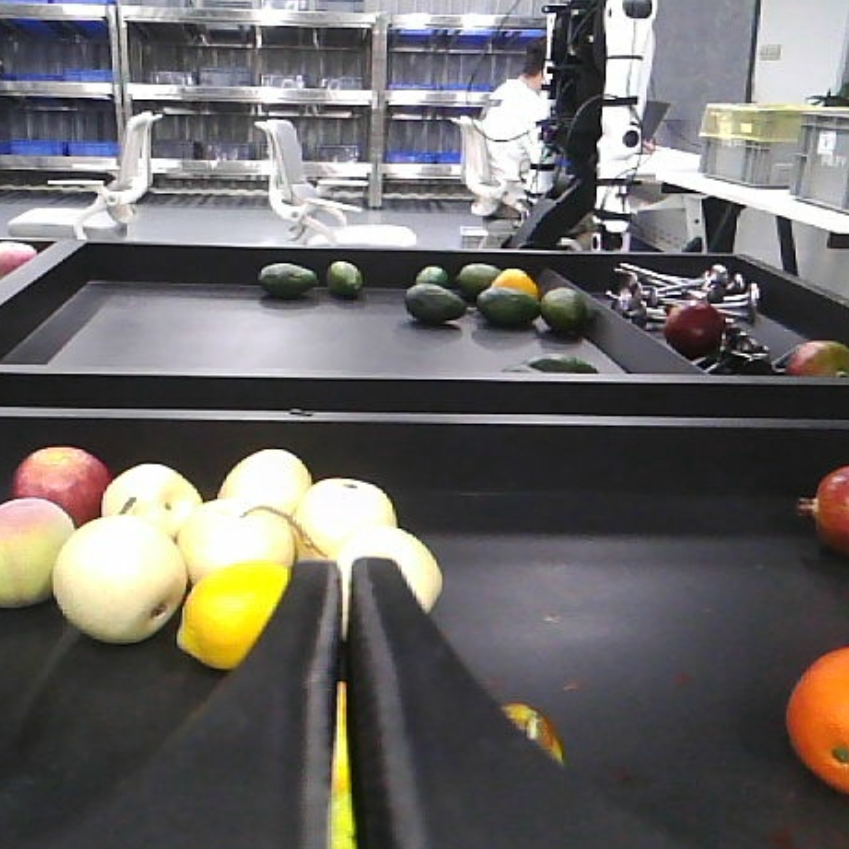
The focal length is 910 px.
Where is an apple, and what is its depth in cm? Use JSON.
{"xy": [118, 575], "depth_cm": 58.3}
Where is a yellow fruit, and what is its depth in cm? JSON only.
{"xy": [229, 606], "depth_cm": 56.2}
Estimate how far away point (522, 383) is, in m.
0.921
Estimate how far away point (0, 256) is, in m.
1.510
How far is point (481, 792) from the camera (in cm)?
6.7
